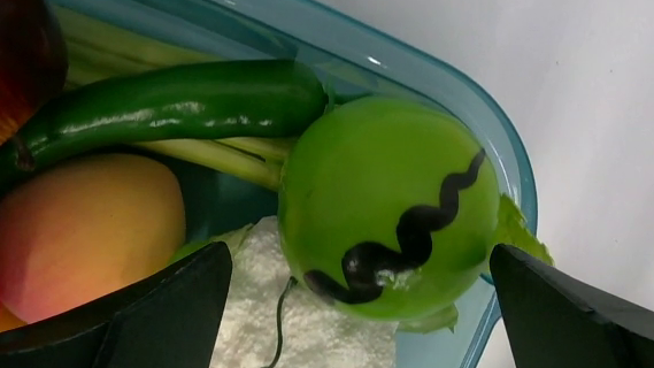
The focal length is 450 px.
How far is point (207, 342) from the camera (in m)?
0.128
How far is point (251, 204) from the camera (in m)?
0.239
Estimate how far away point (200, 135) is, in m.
0.176
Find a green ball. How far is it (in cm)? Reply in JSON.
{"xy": [386, 235], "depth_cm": 13.2}
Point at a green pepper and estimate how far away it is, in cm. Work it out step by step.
Location: (267, 99)
Edges: (166, 68), (175, 138)
Span in pixels = √((175 - 166)² + (138 - 68)²) = 71 px
Physical span ≈ 2.6 cm
Depth = focal length · physical span / span in pixels = 450 · 2.6 / 71 = 16.5 cm
